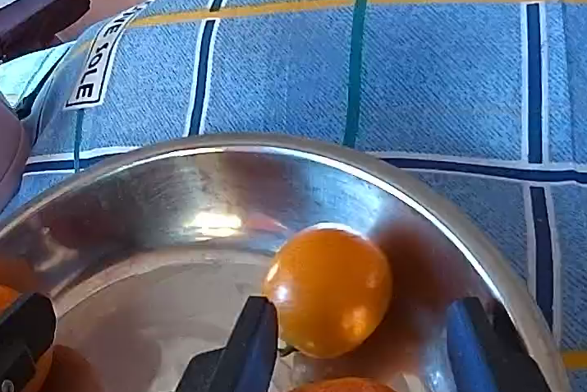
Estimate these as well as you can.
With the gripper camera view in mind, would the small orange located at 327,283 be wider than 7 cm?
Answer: no
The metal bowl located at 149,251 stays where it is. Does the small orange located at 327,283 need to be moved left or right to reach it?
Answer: left
